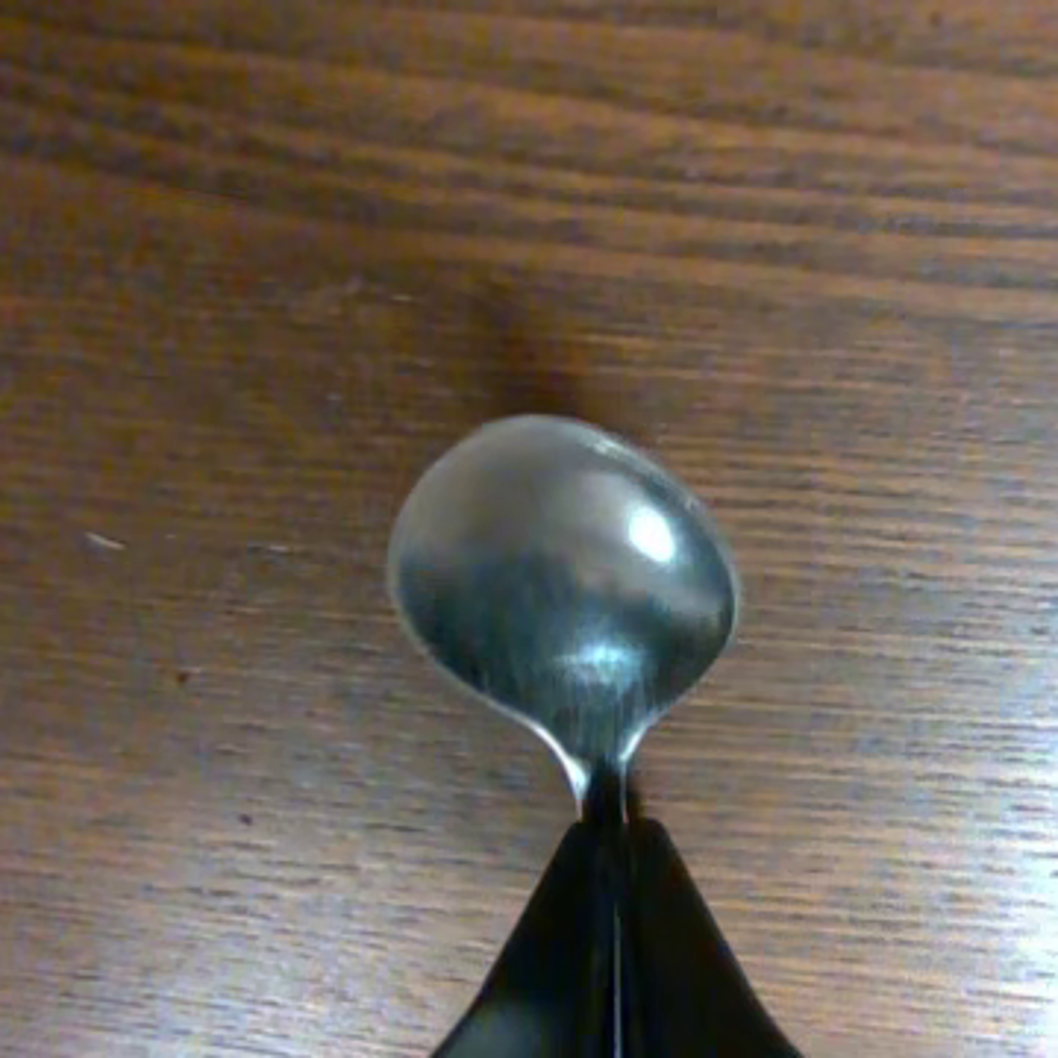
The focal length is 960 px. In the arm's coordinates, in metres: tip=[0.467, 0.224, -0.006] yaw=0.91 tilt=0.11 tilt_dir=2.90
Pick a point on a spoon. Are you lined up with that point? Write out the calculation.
Spoon: at (559, 568)
Going straight down, the gripper lands at: (618, 849)
Error right in the picture ~ -0.006 m
Error up in the picture ~ 0.034 m
Picture right, in the arm's axes = (cos(yaw), sin(yaw)) = (cos(0.91), sin(0.91)) = (0.614, 0.790)
Picture up, in the arm's axes = (-sin(yaw), cos(yaw)) = (-0.790, 0.614)
Move = error right * picture right + error up * picture up = -0.006 * (0.614, 0.790) + 0.034 * (-0.790, 0.614) = (-0.031, 0.016) m
Goal = tip + move = (0.467, 0.224) + (-0.031, 0.016) = (0.436, 0.240) m
Length of the move = sqrt((-0.031)**2 + 0.016**2) = 0.035 m
Lined up (within 0.02 m)? 0.035 >= 0.02, so no
